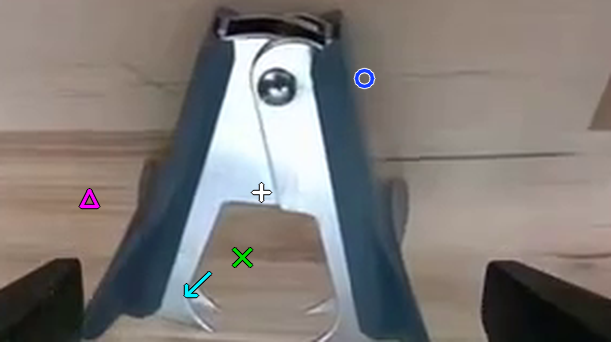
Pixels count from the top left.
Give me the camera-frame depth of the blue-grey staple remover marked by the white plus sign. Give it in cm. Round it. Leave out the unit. 10
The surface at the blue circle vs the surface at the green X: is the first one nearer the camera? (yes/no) yes
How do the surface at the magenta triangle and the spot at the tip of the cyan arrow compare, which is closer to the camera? spot at the tip of the cyan arrow
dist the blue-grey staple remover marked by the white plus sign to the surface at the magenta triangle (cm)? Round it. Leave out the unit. 6
